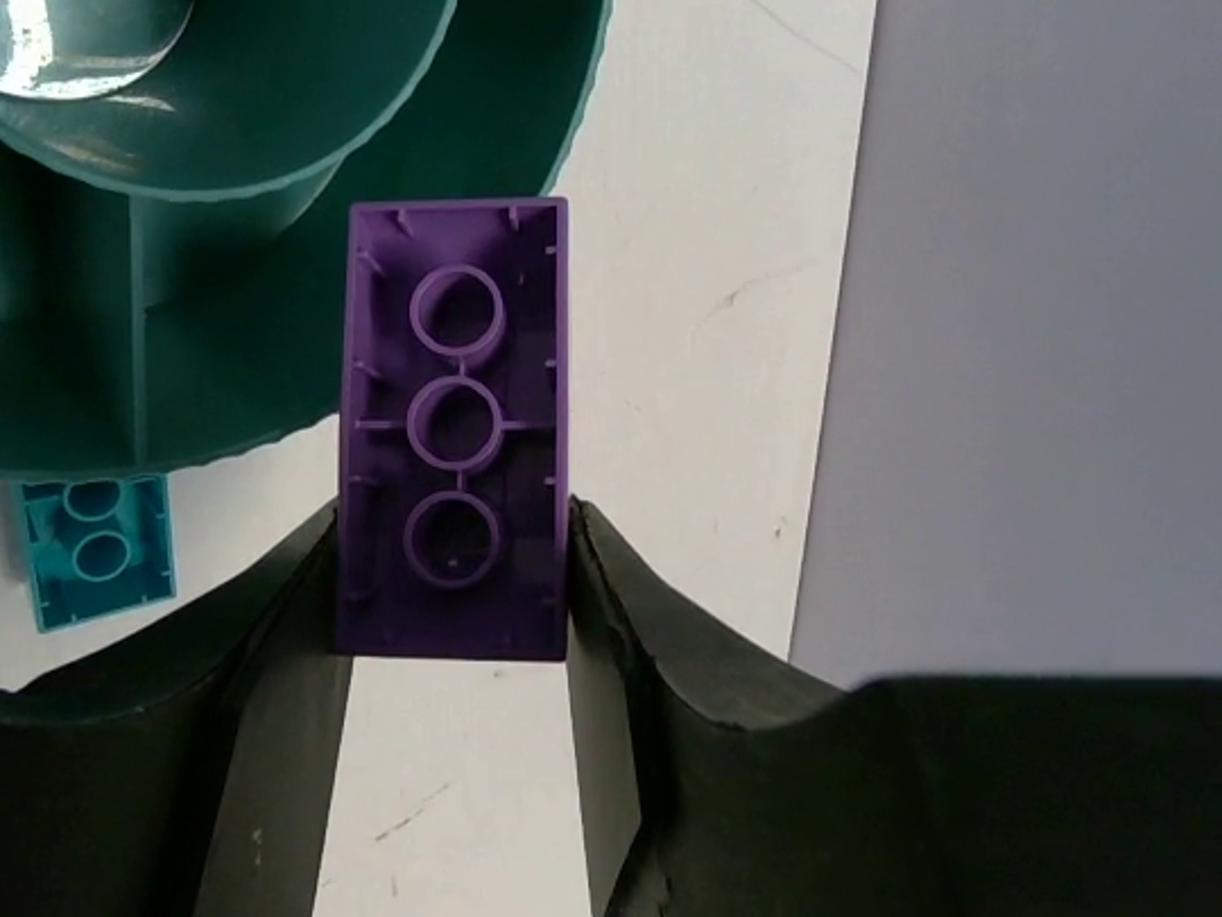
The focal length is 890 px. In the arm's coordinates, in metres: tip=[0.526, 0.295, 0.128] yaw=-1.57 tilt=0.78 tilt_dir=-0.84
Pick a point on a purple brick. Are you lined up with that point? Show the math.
Purple brick: pixel (455, 386)
Spot straight below the gripper: (229, 344)
Error right in the picture ~ -0.010 m (as if seen from straight overhead; perspective puts the point's pixel right of the landing spot)
Error up in the picture ~ 0.029 m (as if seen from straight overhead; perspective puts the point's pixel below the landing spot)
Picture right, in the arm's axes = (cos(yaw), sin(yaw)) = (cos(-1.57), sin(-1.57)) = (0.001, -1.000)
Picture up, in the arm's axes = (-sin(yaw), cos(yaw)) = (1.000, 0.001)
Move = error right * picture right + error up * picture up = -0.010 * (0.001, -1.000) + 0.029 * (1.000, 0.001) = (0.029, 0.010) m
Goal = tip + move = (0.526, 0.295) + (0.029, 0.010) = (0.555, 0.305) m
Distance to move = sqrt(0.029**2 + 0.010**2) = 0.031 m
Lined up (within 0.02 m)? 0.031 >= 0.02, so no
